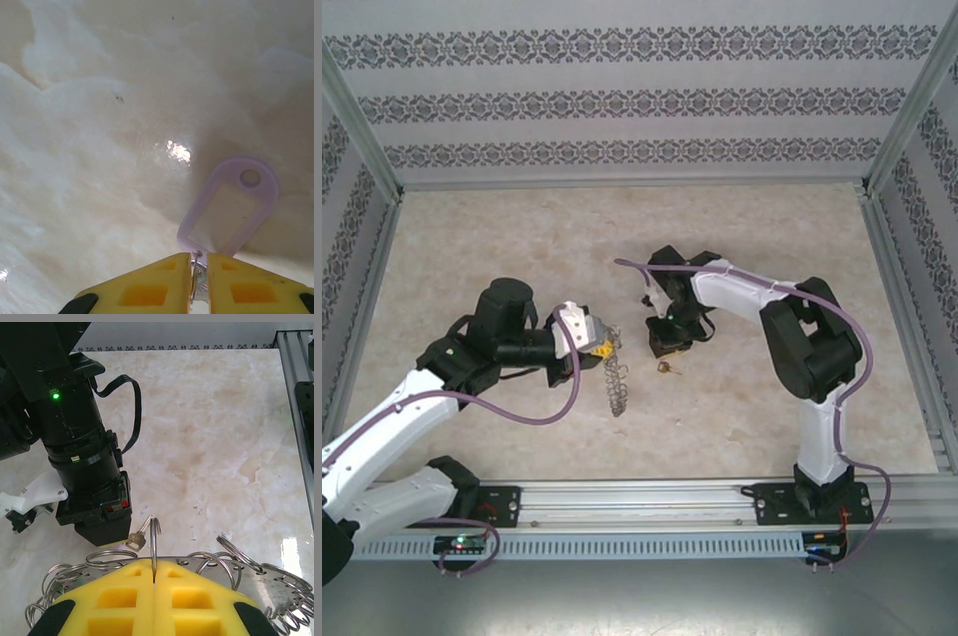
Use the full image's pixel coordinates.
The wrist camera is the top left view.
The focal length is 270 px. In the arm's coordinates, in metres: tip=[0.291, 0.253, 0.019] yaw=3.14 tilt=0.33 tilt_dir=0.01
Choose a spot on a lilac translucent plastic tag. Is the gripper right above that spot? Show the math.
Lilac translucent plastic tag: at (232, 211)
Where the gripper would land: (208, 246)
Offset right in the picture ≈ 0.009 m
Offset up in the picture ≈ 0.019 m
Picture right, in the arm's axes = (cos(yaw), sin(yaw)) = (cos(3.14), sin(3.14)) = (-1.000, 0.002)
Picture up, in the arm's axes = (-sin(yaw), cos(yaw)) = (-0.002, -1.000)
Move = offset right * picture right + offset up * picture up = 0.009 * (-1.000, 0.002) + 0.019 * (-0.002, -1.000) = (-0.009, -0.019) m
Goal = tip + move = (0.291, 0.253) + (-0.009, -0.019) = (0.282, 0.234) m
Distance to move = sqrt((-0.009)^2 + (-0.019)^2) = 0.021 m
Lined up (within 0.02 m)? 0.021 >= 0.02, so no
